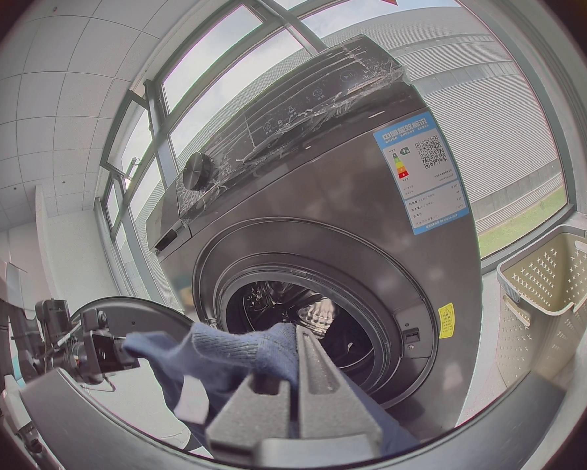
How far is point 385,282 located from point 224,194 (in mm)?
238

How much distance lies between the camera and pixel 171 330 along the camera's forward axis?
28.0 centimetres

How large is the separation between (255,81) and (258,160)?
4.185ft

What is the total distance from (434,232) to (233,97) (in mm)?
1486

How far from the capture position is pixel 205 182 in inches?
9.32

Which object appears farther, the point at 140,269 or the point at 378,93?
the point at 140,269

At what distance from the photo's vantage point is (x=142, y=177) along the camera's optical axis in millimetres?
1587

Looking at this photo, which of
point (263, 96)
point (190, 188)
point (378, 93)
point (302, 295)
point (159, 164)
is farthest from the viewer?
point (159, 164)

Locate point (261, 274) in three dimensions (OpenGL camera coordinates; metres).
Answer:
(-0.047, -0.057, -0.244)

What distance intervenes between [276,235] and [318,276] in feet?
0.25

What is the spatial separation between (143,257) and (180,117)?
1.89 meters

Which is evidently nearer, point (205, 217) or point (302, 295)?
point (205, 217)

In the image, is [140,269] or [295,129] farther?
[140,269]

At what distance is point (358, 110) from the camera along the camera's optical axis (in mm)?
144

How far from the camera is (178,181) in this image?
0.906 feet

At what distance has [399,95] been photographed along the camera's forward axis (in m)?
0.13

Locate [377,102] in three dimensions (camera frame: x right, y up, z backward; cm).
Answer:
(8.5, 13.3, -13.5)

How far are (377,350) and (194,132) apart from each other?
1.76 metres

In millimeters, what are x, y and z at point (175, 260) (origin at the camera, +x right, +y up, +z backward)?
(-269, -58, -338)

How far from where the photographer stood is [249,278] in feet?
0.84

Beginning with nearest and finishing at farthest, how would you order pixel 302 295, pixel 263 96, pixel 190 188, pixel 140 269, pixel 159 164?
pixel 263 96
pixel 190 188
pixel 302 295
pixel 159 164
pixel 140 269

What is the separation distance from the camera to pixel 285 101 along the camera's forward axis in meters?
0.17

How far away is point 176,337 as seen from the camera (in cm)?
28.0
